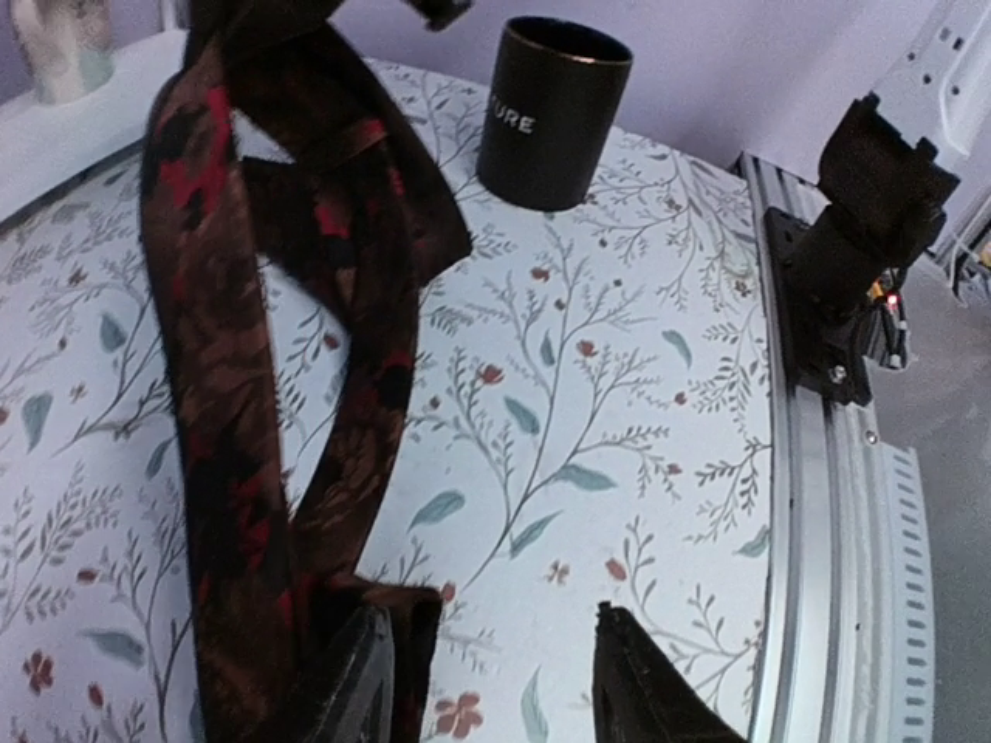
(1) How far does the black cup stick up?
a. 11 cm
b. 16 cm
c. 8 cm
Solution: a
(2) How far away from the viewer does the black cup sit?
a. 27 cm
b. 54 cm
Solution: a
